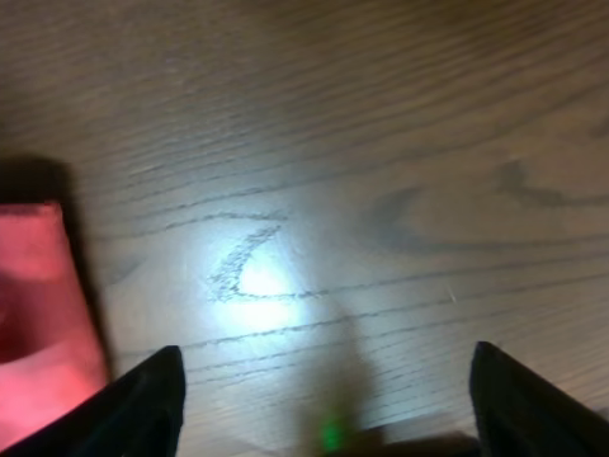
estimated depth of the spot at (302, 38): 194 millimetres
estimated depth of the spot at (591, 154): 214 millimetres
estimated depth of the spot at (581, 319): 253 millimetres
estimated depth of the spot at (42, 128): 210 millimetres
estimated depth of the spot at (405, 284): 243 millimetres
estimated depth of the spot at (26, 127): 210 millimetres
